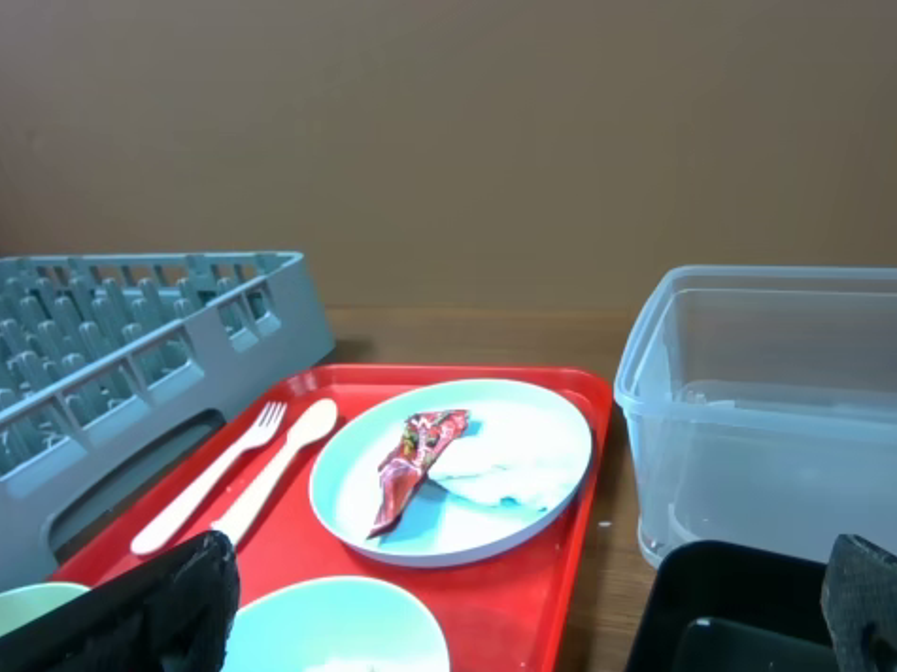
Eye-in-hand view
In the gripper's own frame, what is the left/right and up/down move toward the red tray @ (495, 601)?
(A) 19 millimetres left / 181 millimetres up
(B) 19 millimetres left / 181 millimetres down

B

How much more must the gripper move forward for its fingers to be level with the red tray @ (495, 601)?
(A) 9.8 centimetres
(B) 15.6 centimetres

B

